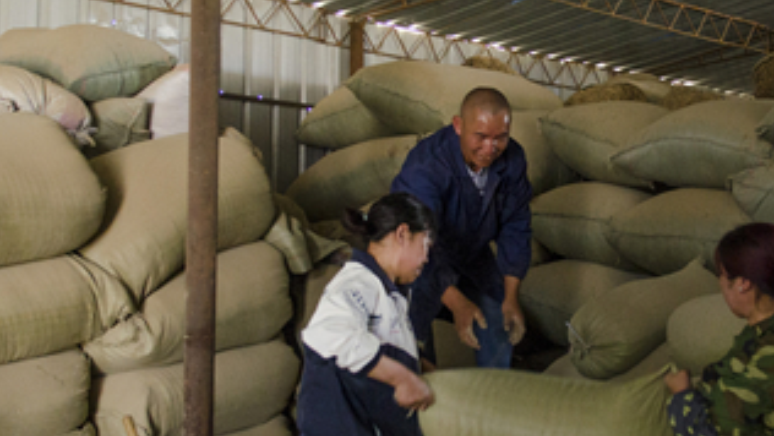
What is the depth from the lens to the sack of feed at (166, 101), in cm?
461.7
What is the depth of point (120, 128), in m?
4.480
